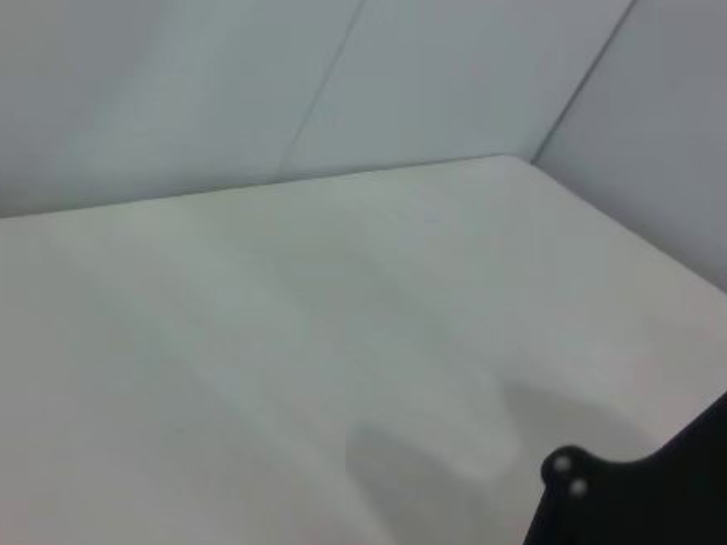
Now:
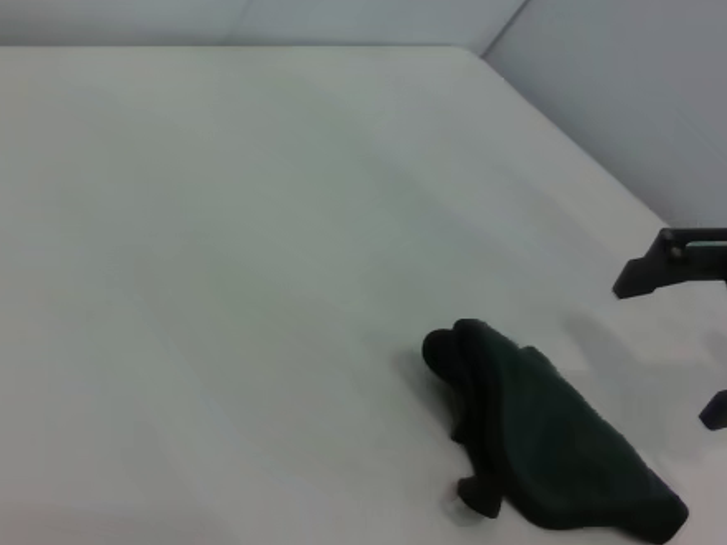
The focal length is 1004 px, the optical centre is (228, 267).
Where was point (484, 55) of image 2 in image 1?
[536, 157]
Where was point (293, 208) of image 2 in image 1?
[365, 340]
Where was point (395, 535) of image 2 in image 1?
out of view
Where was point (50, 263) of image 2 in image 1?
[122, 430]
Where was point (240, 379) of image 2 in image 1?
[334, 533]
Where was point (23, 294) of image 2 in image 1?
[98, 467]
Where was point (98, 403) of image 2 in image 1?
out of view
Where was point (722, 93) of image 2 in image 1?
out of view
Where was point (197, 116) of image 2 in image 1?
[255, 256]
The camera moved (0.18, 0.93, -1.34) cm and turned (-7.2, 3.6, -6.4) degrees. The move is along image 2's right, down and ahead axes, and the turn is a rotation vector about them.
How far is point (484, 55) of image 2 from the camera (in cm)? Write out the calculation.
Match in image 1: (536, 157)
Lens distortion: small
Without the rotation = (536, 157) rotated by (7.2, -3.6, 6.4) degrees = (491, 62)
Parallax in x = 491 - 484 = 7 px, too small to triangulate
Depth ~ 92.2 cm
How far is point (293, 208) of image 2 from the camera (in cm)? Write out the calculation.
Match in image 1: (365, 340)
Lens distortion: small
Without the rotation = (365, 340) rotated by (7.2, -3.6, 6.4) degrees = (299, 225)
Parallax in y = 225 - 208 = 17 px
Pixels from centre = 225 - 267 = -42 px
Depth = (focal length * move down - pixels from centre * move ahead) / parallax = (1004 * 0.93 - (-42) * (-1.34)) / 17 = (933.72 - 56.28) / 17 = 877.44 / 17 = 51.6 cm
